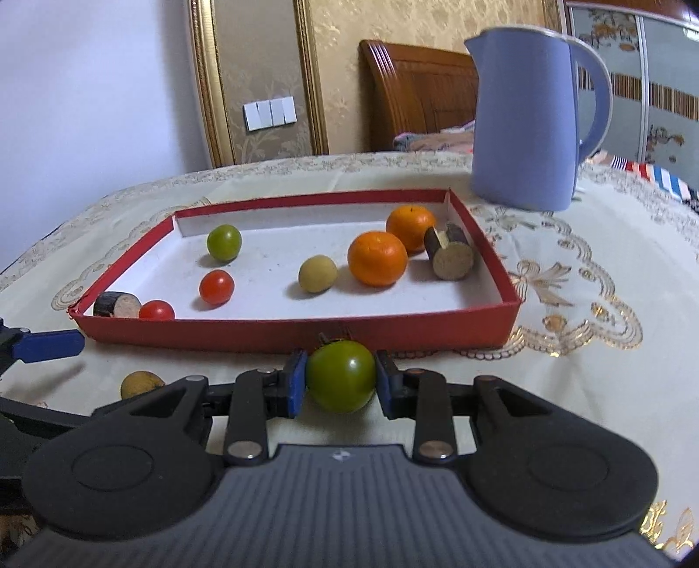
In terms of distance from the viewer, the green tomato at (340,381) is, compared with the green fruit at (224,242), closer.
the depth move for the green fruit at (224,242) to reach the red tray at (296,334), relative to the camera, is closer
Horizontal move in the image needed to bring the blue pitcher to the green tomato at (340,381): left.
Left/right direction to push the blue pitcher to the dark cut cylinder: left.
